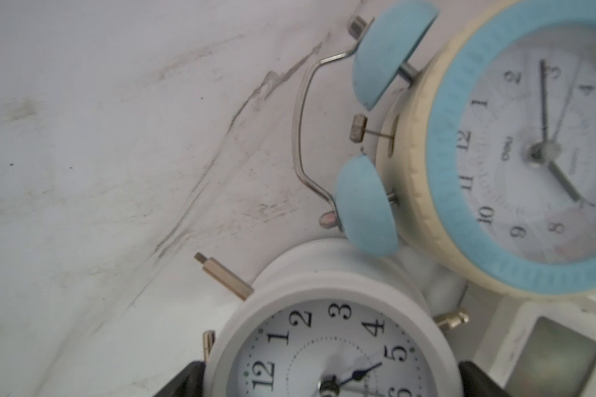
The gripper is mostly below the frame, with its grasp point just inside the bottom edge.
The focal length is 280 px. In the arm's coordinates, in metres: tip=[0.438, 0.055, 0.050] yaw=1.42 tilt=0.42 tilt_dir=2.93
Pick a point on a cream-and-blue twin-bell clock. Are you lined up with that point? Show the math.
Cream-and-blue twin-bell clock: at (533, 175)
Spot straight below the gripper: (332, 380)
Offset right in the image ≈ 0.061 m
Offset up in the image ≈ 0.065 m
Image right, in the arm's axes = (cos(yaw), sin(yaw)) = (cos(1.42), sin(1.42)) = (0.150, 0.989)
Image up, in the arm's axes = (-sin(yaw), cos(yaw)) = (-0.989, 0.150)
Move = offset right · image right + offset up · image up = 0.061 · (0.150, 0.989) + 0.065 · (-0.989, 0.150) = (-0.055, 0.070) m
Target = tip + move = (0.438, 0.055) + (-0.055, 0.070) = (0.383, 0.125) m
Length of the move = √((-0.055)² + 0.070²) = 0.089 m
Lined up (within 0.02 m)? 0.089 ≥ 0.02, so no
